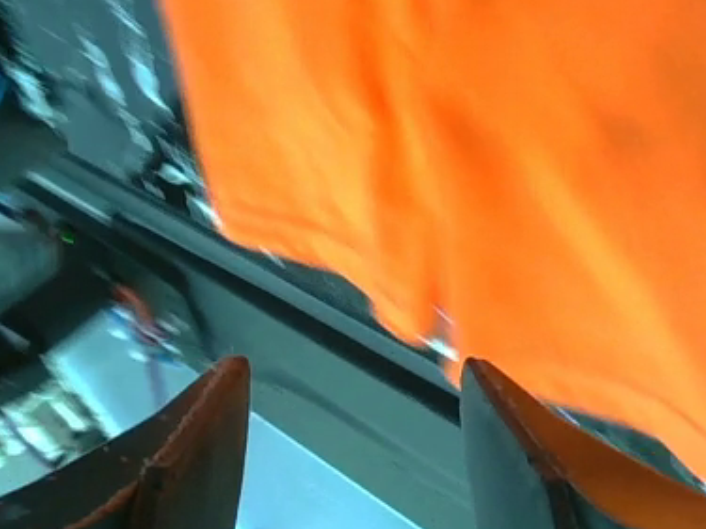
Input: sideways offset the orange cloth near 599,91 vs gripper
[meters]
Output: 0.051 m right
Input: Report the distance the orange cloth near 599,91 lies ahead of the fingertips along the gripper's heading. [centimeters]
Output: 4.5 cm
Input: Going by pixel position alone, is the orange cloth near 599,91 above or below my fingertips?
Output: above
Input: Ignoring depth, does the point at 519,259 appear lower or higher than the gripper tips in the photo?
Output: higher
